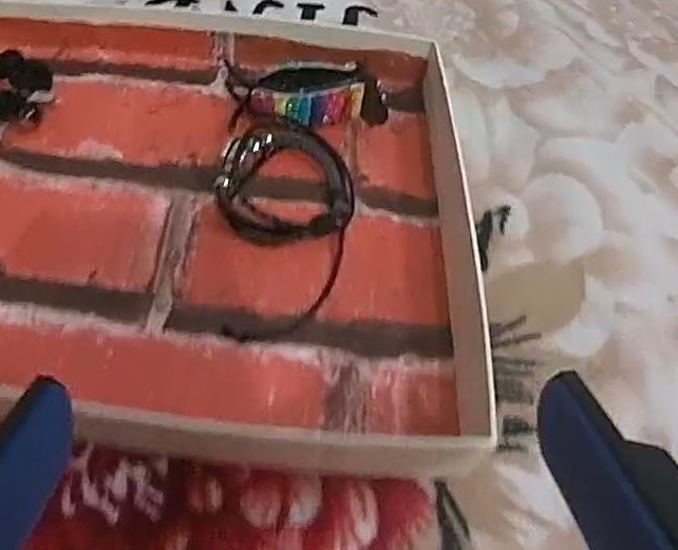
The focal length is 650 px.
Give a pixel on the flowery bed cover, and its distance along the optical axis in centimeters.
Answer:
(671, 157), 34.8 centimeters

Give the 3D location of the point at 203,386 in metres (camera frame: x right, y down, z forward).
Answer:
(-0.050, 0.042, 0.236)

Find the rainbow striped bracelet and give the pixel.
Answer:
(306, 99)

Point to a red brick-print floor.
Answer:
[406, 263]

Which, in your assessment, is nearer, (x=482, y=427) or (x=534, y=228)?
(x=482, y=427)

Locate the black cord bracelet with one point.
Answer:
(285, 184)

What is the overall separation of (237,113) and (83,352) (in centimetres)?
15.2

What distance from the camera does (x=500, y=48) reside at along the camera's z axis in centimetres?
39.7

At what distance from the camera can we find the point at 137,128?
315 millimetres

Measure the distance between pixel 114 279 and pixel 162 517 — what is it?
0.102 meters

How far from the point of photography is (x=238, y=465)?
8.85 inches

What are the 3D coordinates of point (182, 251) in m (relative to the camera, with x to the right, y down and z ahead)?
(-0.067, -0.009, 0.272)

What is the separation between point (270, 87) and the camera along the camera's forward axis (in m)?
0.316

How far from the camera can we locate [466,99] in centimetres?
36.8

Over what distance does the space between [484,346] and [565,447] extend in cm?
12.1

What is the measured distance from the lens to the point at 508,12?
0.417 meters

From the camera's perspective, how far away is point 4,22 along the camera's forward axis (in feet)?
1.093

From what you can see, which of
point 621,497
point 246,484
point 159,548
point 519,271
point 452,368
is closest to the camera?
point 621,497

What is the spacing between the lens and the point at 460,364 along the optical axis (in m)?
0.249

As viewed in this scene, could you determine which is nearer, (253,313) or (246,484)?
(246,484)

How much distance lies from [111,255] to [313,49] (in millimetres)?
167
